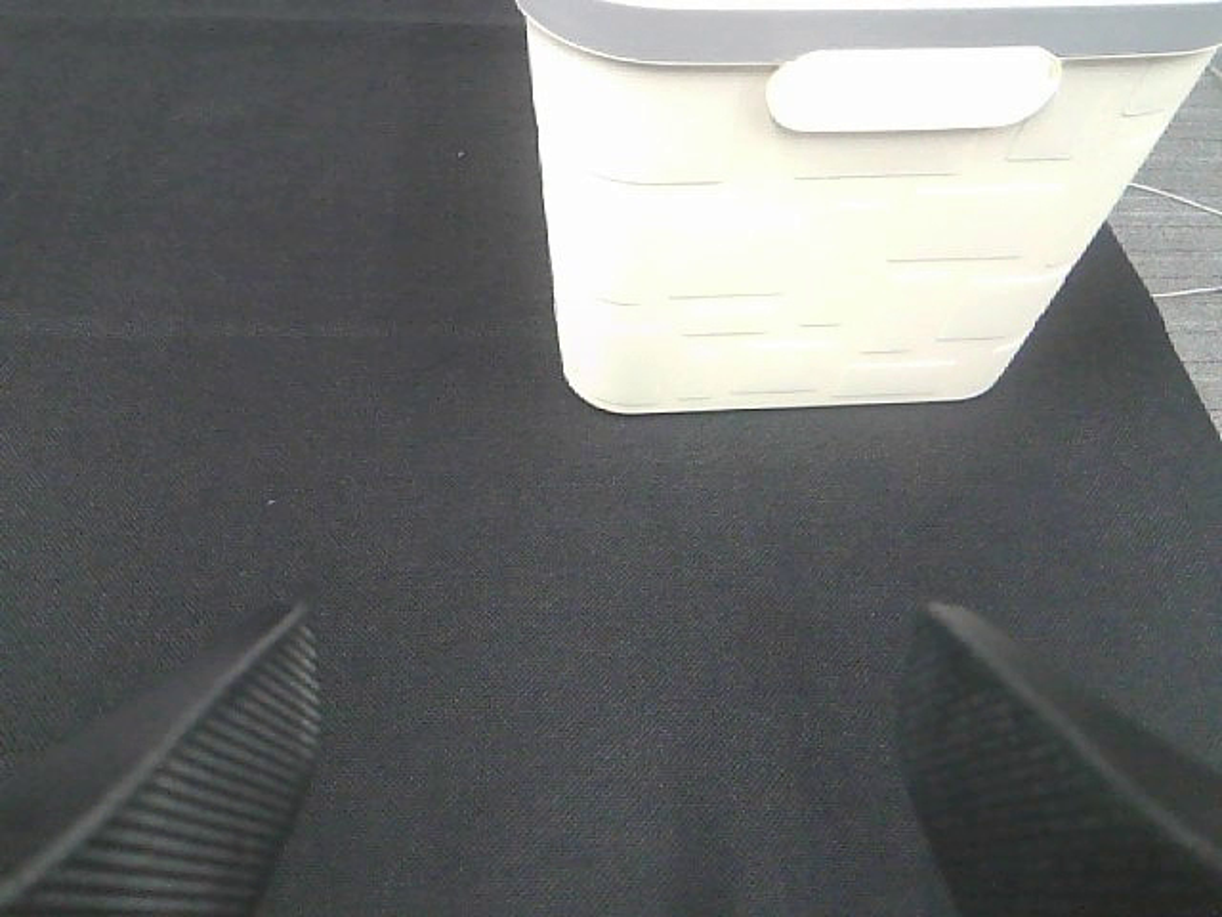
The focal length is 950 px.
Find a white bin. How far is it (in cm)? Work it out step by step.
Position in the image: (841, 211)
Endpoints: (545, 207), (1112, 207)
Size in pixels = 1112 - 545 = 567 px
True size ≈ 20.2 cm
Distance = focal length · true size / size in pixels = 950 · 20.2 / 567 = 33.8 cm
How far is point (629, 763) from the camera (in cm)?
33.4
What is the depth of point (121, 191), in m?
0.517
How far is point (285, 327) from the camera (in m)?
0.460
